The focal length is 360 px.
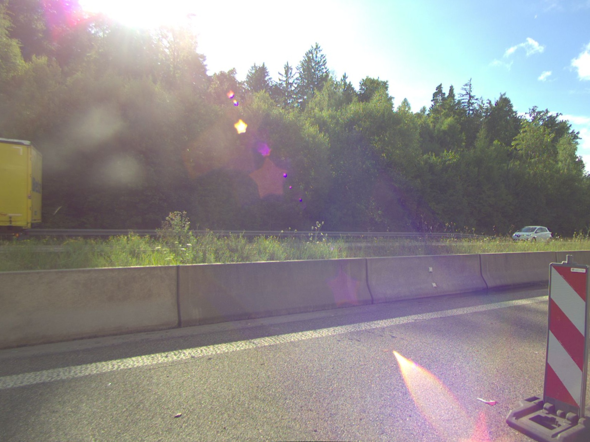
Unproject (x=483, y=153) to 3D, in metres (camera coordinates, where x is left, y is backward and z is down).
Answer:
(-23.32, -43.58, -8.02)

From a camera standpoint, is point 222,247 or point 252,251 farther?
point 252,251

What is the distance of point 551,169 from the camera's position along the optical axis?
49602 millimetres

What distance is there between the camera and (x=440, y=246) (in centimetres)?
931

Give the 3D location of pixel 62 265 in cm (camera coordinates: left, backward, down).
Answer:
(320, -521, 59)

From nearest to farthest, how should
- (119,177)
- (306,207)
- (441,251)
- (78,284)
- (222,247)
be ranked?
(78,284), (222,247), (441,251), (119,177), (306,207)

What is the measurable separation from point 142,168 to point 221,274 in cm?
2061

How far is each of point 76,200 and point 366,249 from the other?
11902 mm

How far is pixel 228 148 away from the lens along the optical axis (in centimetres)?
2983

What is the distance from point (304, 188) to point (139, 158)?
12.7 m

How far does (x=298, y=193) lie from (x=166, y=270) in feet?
81.9

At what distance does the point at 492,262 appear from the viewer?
29.1 feet

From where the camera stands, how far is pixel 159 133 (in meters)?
25.0

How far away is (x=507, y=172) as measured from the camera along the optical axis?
150 feet

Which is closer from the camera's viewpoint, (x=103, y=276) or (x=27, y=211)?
(x=103, y=276)

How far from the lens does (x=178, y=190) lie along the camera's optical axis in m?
26.6

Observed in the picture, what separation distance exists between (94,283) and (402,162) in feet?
101

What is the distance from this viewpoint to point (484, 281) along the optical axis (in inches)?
334

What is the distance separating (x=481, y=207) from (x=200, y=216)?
32.5 metres

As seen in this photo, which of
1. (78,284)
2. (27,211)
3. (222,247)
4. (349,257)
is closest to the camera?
(78,284)

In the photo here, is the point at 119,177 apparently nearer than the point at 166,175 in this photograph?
Yes

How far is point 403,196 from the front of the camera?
1358 inches

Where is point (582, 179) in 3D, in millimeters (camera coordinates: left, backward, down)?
(-41916, -50500, -5822)
